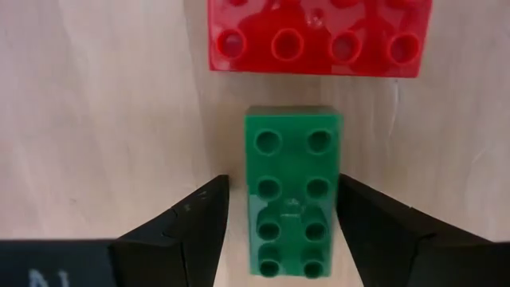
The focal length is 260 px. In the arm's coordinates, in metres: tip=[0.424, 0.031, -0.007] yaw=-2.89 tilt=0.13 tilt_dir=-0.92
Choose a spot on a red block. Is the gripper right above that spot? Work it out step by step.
Red block: pixel (320, 36)
Spot straight below the gripper: (280, 190)
Error right in the picture ~ 0.009 m
Error up in the picture ~ 0.056 m
Picture right, in the arm's axes = (cos(yaw), sin(yaw)) = (cos(-2.89), sin(-2.89)) = (-0.969, -0.249)
Picture up, in the arm's axes = (-sin(yaw), cos(yaw)) = (0.249, -0.969)
Move = error right * picture right + error up * picture up = 0.009 * (-0.969, -0.249) + 0.056 * (0.249, -0.969) = (0.005, -0.057) m
New position = tip + move = (0.424, 0.031) + (0.005, -0.057) = (0.429, -0.026) m
Distance to move = sqrt(0.005**2 + (-0.057)**2) = 0.057 m
Lined up (within 0.02 m)? 0.057 >= 0.02, so no
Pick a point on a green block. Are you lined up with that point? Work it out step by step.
Green block: pixel (292, 191)
Spot straight below the gripper: (280, 190)
Error right in the picture ~ 0.003 m
Error up in the picture ~ 0.008 m
Picture right, in the arm's axes = (cos(yaw), sin(yaw)) = (cos(-2.89), sin(-2.89)) = (-0.969, -0.249)
Picture up, in the arm's axes = (-sin(yaw), cos(yaw)) = (0.249, -0.969)
Move = error right * picture right + error up * picture up = 0.003 * (-0.969, -0.249) + 0.008 * (0.249, -0.969) = (-0.001, -0.008) m
New position = tip + move = (0.424, 0.031) + (-0.001, -0.008) = (0.423, 0.023) m
Distance to move = sqrt((-0.001)**2 + (-0.008)**2) = 0.008 m
Lined up (within 0.02 m)? 0.008 < 0.02, so yes
